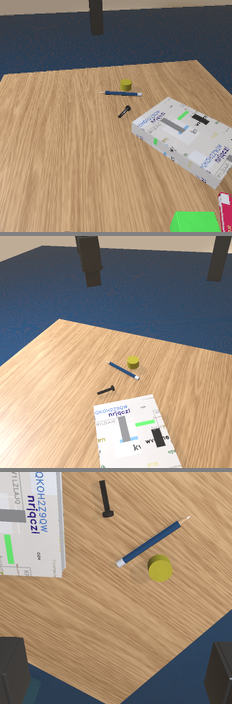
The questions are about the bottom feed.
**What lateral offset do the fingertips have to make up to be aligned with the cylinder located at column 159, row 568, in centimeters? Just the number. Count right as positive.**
5.2

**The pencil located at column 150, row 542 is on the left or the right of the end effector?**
right

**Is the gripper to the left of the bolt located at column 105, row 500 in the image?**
no

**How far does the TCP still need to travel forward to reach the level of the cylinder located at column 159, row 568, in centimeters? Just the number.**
27.2

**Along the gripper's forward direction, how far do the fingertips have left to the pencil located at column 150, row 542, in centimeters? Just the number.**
28.3

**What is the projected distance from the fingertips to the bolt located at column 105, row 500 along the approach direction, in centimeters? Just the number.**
28.2

